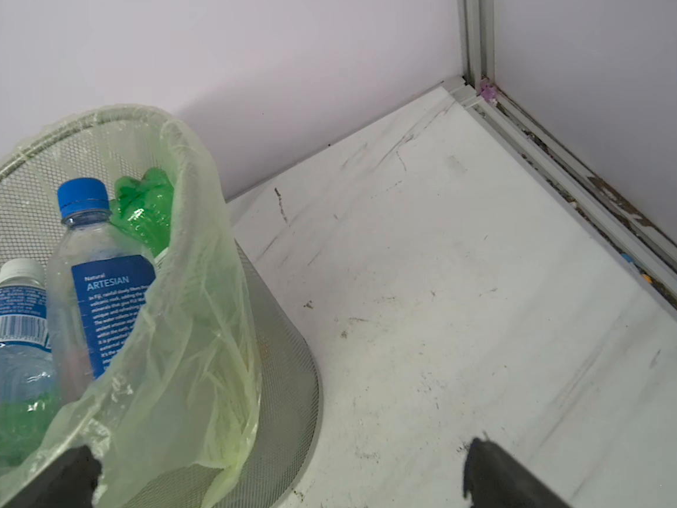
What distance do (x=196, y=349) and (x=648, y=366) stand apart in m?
0.358

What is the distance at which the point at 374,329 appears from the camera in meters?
0.434

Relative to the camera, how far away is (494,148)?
1.673ft

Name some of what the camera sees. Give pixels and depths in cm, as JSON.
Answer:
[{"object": "green bottle", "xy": [145, 204], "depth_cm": 28.3}]

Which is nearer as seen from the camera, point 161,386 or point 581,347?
point 161,386

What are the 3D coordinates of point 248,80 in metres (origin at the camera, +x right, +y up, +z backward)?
(-0.124, 0.221, -0.518)

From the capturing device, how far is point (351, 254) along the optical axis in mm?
490

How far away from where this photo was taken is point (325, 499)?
36.4 cm

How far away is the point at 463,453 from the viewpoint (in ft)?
1.172

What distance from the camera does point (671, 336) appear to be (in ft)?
1.200

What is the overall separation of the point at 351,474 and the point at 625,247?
13.07 inches

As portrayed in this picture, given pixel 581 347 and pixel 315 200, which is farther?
pixel 315 200

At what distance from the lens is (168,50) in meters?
0.453

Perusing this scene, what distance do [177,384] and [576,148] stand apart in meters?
0.529

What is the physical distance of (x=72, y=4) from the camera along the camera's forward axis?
0.382 metres

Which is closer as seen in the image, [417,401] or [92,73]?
[417,401]

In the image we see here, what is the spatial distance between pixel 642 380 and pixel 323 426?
26.3 cm

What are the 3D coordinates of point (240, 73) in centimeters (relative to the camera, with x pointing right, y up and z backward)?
(-13.3, 22.6, -50.7)
